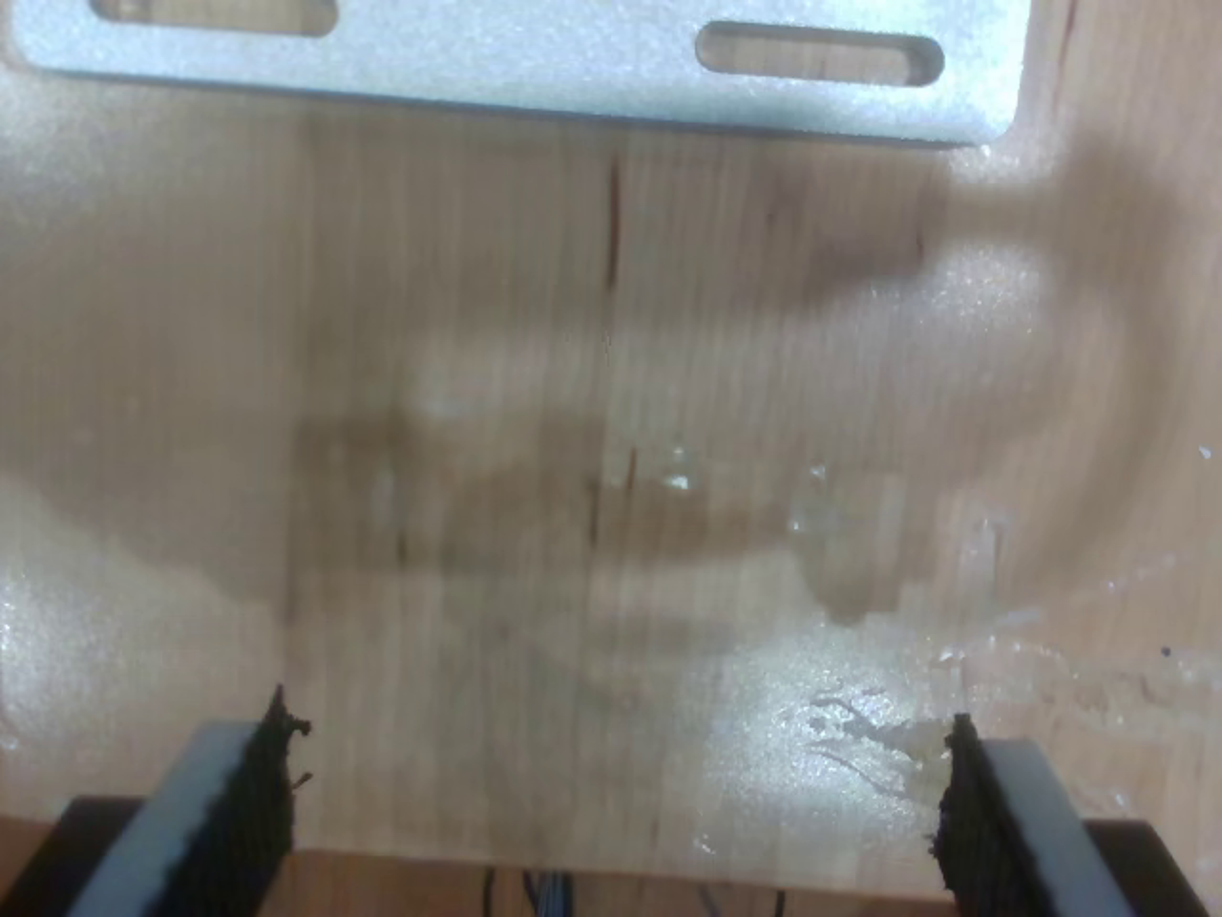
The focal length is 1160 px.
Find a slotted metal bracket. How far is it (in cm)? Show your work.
Pixel: (537, 58)
Edges: (62, 73), (1022, 73)
Span in pixels = 1022 - 62 = 960 px
Physical span ≈ 12.2 cm
Distance from the camera = focal length · physical span / span in pixels = 1160 · 12.2 / 960 = 14.7 cm
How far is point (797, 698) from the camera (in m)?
0.171
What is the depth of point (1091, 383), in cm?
16.2
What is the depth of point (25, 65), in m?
0.149
